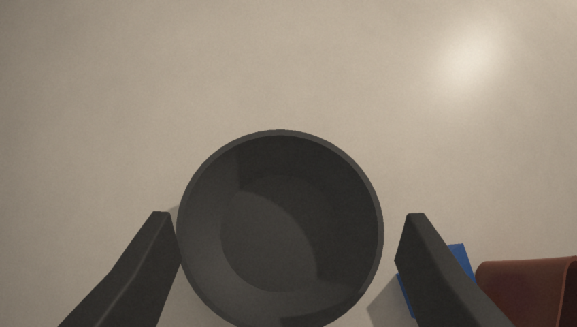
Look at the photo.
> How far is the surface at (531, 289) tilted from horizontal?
Approx. 90°.
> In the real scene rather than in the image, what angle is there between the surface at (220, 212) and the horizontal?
Approx. 46°.
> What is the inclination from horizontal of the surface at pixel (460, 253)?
Approx. 0°.
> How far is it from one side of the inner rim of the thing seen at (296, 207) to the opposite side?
Approx. 8 cm.
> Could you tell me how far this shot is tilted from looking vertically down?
Approx. 17°.
